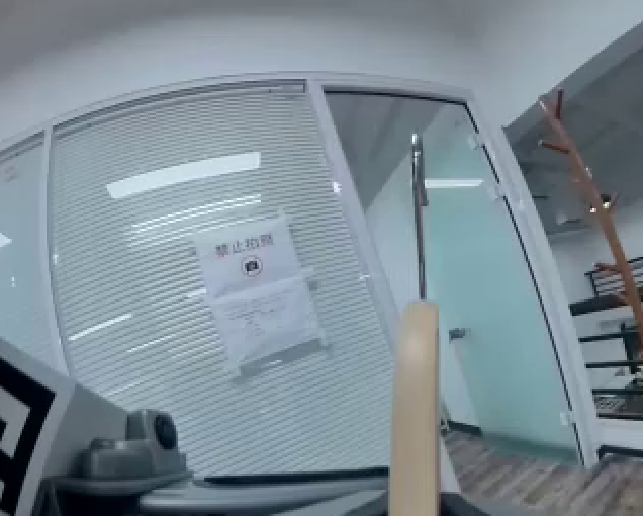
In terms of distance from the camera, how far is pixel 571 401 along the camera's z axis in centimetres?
122.3

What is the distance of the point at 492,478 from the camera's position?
150.4 cm

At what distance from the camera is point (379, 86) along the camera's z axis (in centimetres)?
156.1

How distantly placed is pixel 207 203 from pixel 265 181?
233mm

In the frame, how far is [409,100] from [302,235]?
1116 mm

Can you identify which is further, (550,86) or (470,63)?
(470,63)

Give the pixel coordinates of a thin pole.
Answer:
(637,314)

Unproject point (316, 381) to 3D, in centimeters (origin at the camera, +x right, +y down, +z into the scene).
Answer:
(-3.3, 42.3, 103.5)

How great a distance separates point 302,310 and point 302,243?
25.3 centimetres

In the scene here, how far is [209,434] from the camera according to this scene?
0.916m

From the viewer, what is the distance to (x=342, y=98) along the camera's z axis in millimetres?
1612

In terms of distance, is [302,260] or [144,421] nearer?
[144,421]

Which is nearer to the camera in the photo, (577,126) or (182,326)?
(182,326)

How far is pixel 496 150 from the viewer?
1.646 m

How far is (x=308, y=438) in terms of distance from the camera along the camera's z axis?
96.0 cm

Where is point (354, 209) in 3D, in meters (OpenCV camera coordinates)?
(0.131, -0.200, 1.293)

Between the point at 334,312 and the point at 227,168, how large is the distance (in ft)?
2.248

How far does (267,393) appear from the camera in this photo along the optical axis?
0.992 m
